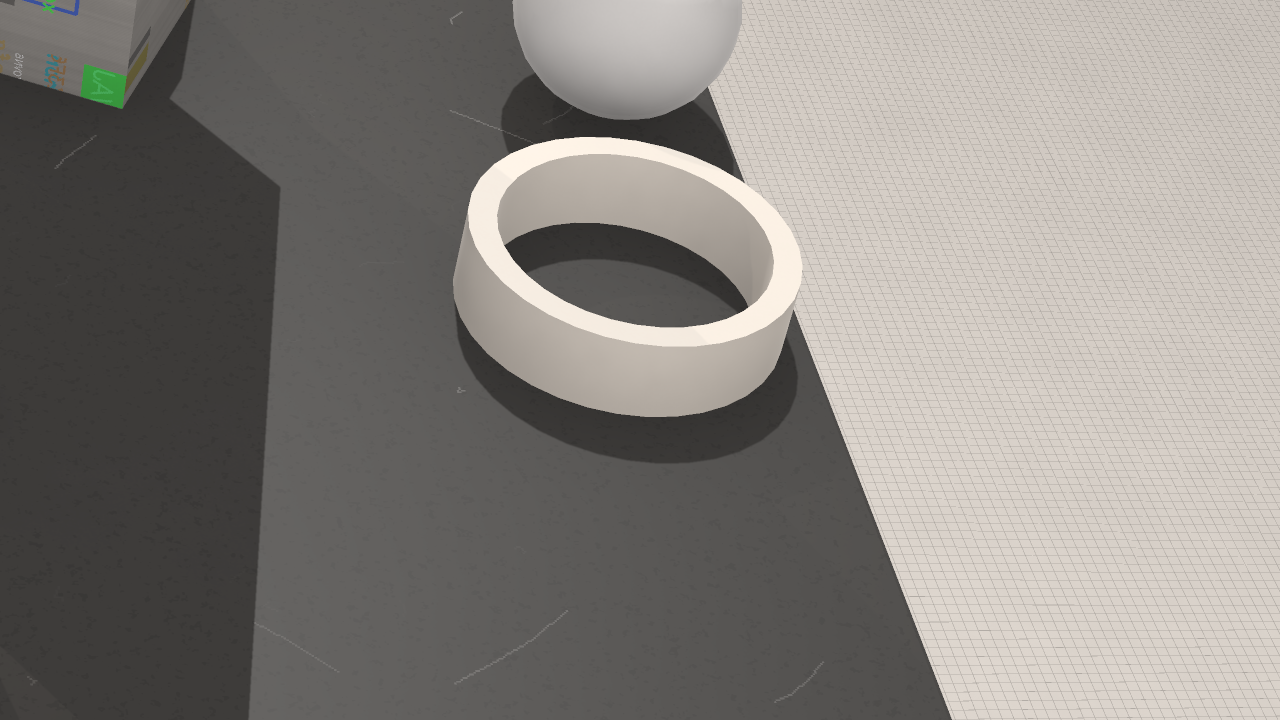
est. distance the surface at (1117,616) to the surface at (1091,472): 14.9 cm.
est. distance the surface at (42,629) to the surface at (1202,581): 164.3 cm.
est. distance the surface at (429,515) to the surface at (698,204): 14.7 cm.
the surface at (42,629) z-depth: 79.2 cm.
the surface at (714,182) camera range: 94.6 cm.
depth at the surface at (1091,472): 241.5 cm.
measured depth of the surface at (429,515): 85.0 cm.
